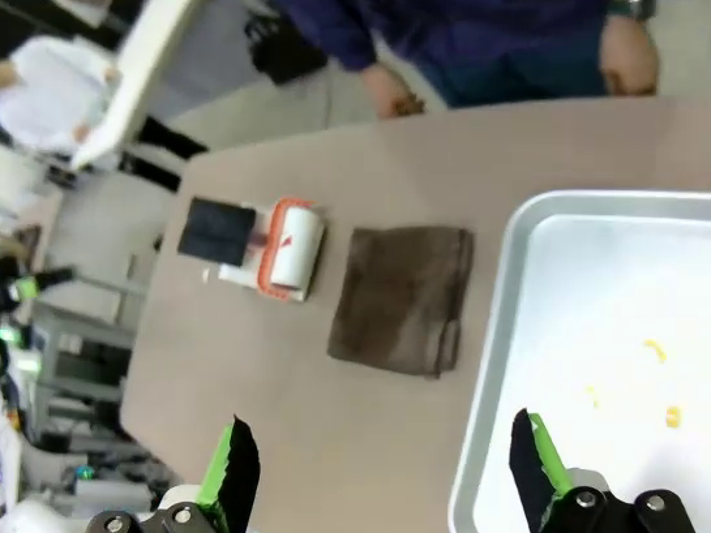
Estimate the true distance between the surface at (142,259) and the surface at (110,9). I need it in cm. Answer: roughly 290.6 cm
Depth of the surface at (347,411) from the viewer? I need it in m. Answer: It's roughly 0.539 m from the lens.
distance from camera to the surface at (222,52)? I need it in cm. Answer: I'd say 303.7 cm.
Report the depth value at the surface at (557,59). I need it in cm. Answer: 53.6 cm, roughly.
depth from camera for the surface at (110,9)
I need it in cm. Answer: Looks like 382.9 cm.
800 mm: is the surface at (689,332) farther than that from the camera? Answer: no
